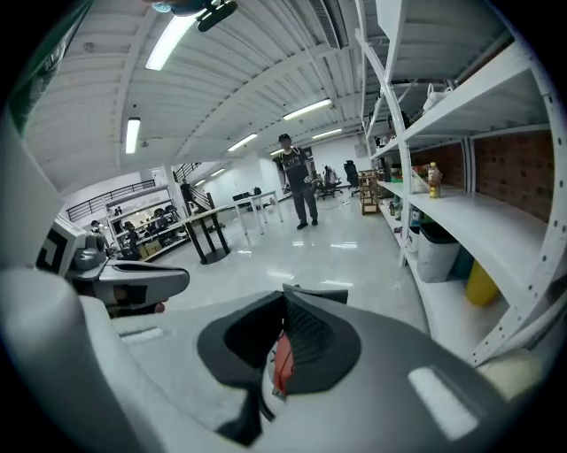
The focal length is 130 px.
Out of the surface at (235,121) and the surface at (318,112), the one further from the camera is the surface at (318,112).
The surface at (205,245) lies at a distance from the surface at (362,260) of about 311 centimeters.
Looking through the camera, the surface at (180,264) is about 207 centimeters away.
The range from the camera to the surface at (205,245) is 284 centimeters.
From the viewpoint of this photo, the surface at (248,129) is 370 centimeters away.
